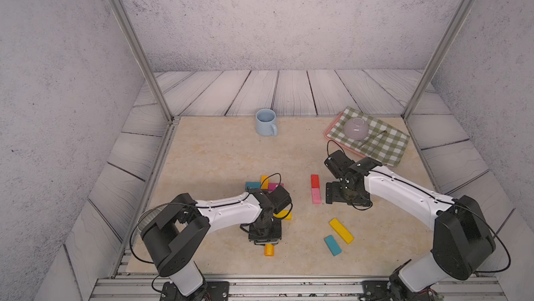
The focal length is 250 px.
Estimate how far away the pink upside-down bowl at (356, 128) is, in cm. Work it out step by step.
Real size ≈ 11.3 cm
Opposite edges: (343, 128), (369, 128)
Size in the image = 369 − 343 = 26 px
Depth = focal length × real size / size in the image = 250 × 11.3 / 26 = 108.7 cm
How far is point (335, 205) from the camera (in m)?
0.942
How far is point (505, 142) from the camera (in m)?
0.735
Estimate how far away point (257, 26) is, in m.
0.938
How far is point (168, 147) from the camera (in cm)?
114.3
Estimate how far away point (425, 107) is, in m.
1.140
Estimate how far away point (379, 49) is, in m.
1.009
